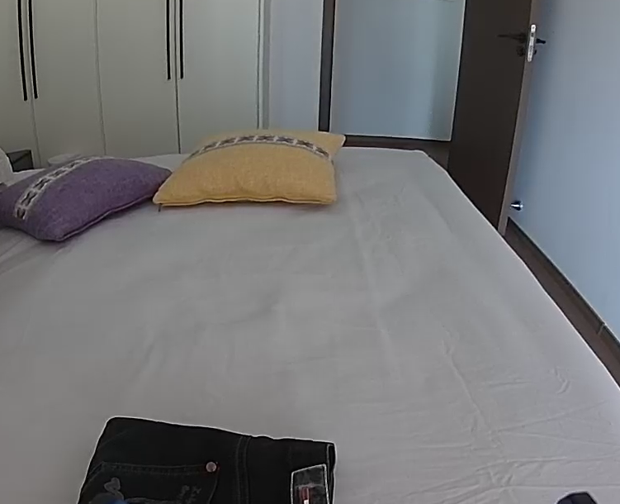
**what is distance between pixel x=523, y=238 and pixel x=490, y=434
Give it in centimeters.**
238.7 cm

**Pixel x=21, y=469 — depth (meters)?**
0.482 m

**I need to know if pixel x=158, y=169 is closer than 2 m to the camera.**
Yes

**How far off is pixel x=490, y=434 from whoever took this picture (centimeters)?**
54.0 cm

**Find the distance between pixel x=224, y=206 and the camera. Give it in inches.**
48.2 in

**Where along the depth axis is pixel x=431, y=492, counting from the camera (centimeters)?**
46.8 cm

